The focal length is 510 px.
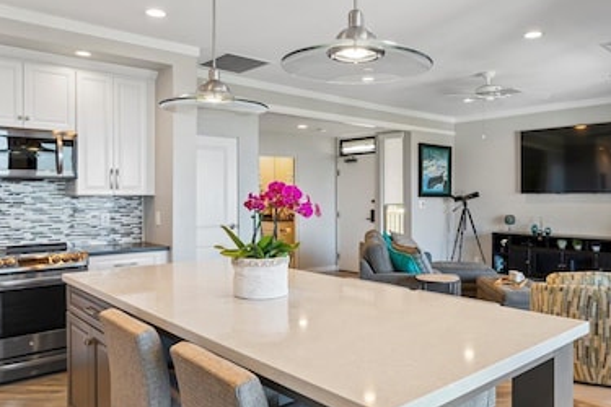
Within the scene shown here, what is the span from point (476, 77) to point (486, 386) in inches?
186

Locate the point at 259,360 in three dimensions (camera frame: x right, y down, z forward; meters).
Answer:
(-0.12, 0.41, 1.34)

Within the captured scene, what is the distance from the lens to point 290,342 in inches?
58.1

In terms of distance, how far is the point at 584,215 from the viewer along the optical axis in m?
6.74

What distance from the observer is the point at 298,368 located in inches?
49.2

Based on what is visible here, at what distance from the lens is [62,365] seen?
151 inches

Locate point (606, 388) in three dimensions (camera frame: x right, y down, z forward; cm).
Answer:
(205, 125, 332)

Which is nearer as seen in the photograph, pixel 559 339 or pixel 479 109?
pixel 559 339

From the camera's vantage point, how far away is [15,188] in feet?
13.7

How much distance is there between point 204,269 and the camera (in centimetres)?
291

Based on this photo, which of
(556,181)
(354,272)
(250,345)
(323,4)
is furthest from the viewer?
(354,272)

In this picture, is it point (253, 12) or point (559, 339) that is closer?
point (559, 339)

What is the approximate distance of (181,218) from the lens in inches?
171

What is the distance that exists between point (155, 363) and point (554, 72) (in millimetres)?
5016

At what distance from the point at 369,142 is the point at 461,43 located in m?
4.14

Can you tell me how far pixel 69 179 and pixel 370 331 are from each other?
11.4 ft

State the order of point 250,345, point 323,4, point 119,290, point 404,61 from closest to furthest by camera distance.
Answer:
point 250,345, point 404,61, point 119,290, point 323,4

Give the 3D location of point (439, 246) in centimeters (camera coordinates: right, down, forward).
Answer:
(216, 69, 803)

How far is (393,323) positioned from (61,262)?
2907 mm

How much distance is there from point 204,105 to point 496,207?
6.25 meters

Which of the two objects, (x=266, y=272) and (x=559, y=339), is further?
(x=266, y=272)

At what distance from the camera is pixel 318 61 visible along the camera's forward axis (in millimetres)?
1919

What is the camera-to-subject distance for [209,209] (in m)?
5.42
